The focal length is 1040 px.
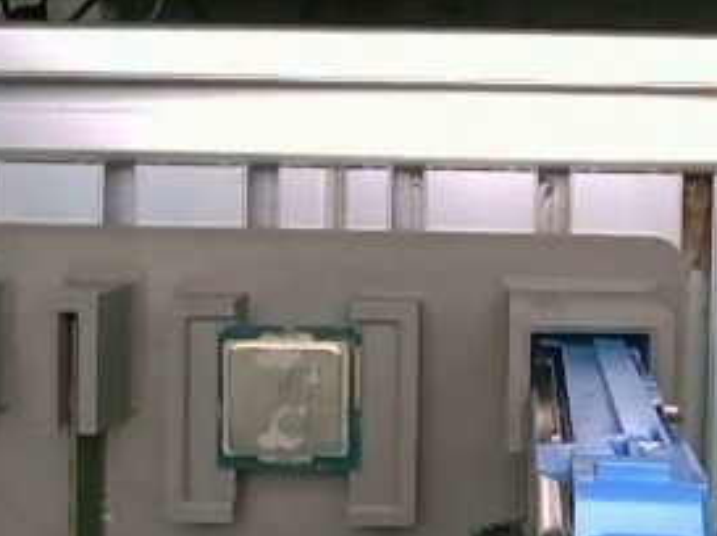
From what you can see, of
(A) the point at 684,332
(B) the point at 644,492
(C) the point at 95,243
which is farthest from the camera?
(C) the point at 95,243

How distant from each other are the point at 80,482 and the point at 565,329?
137mm

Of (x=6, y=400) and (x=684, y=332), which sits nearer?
(x=684, y=332)

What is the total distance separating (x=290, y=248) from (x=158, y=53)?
6.5 centimetres

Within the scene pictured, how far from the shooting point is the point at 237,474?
0.290 metres

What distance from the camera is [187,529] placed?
299 millimetres

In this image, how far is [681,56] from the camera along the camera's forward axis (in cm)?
27.1

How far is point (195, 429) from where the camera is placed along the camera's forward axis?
28.7 cm

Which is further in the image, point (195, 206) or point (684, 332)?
point (195, 206)

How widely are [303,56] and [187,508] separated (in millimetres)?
123

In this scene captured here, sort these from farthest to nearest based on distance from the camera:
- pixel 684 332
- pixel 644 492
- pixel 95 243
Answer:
1. pixel 95 243
2. pixel 684 332
3. pixel 644 492

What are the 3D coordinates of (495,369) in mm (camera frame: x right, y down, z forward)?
(37, 27, 280)

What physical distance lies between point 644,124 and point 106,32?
15.0cm

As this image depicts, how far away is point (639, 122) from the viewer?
0.902 ft

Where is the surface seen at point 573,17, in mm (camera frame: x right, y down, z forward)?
(227, -266, 1067)

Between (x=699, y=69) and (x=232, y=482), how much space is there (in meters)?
0.166

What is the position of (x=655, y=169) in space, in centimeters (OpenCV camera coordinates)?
(8.1, -2.7, 27.7)

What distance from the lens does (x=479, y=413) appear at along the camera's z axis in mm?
282

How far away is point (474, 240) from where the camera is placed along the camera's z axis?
27.9cm

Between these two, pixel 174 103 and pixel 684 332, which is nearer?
pixel 684 332

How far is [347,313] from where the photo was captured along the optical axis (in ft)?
0.916

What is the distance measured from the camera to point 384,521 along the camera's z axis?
10.98 inches

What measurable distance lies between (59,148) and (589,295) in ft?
0.494
